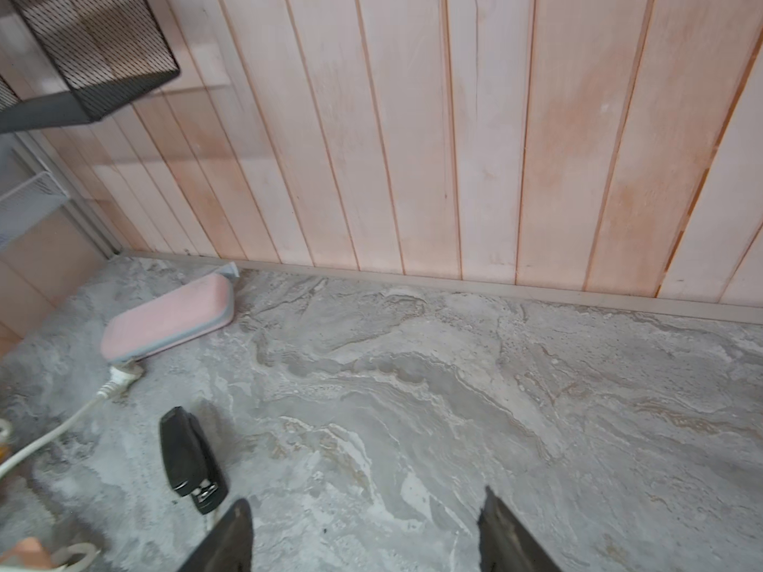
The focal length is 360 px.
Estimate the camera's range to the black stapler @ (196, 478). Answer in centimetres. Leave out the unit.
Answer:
31.3
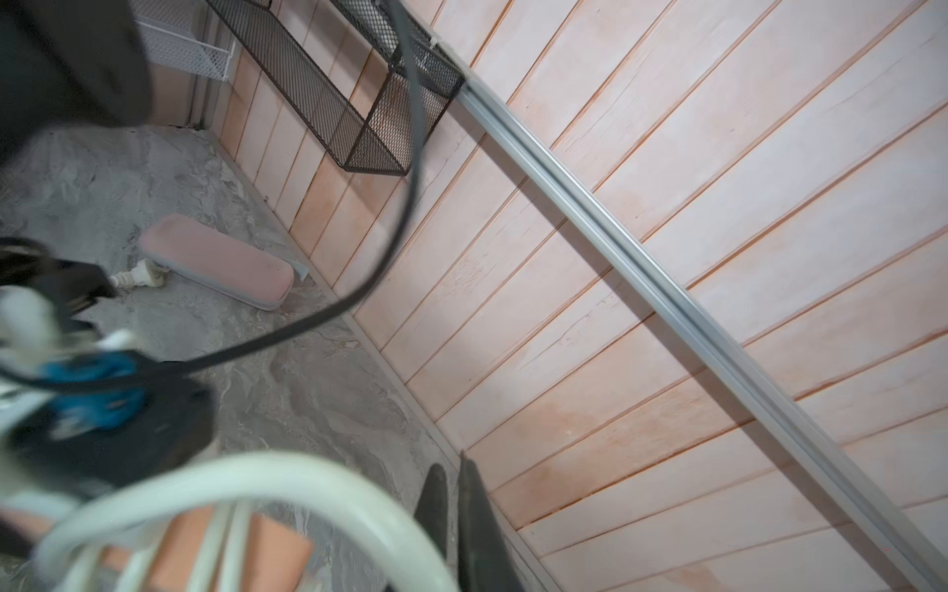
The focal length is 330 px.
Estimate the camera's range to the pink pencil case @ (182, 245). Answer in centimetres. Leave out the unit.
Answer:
41.9
